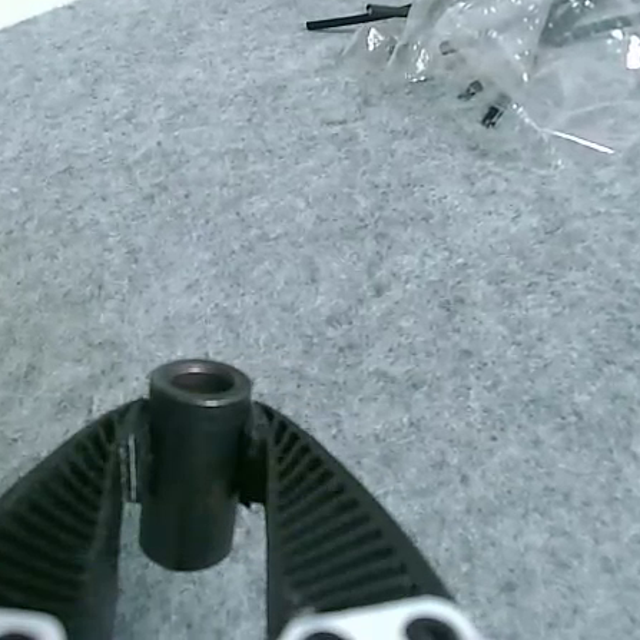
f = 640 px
**Question:** Do you know how wide the black sleeve is? I need it in mm. Answer in a sentence.
**Answer:** I'd estimate 21 mm.

**Question:** Whats the length of the black sleeve
I need it in mm. Answer in a sentence.
**Answer:** I'd guess 41 mm.

**Question:** Tell me the distance between the camera and the black sleeve. I need it in mm. Tell me briefly.
**Answer:** 121 mm or so.

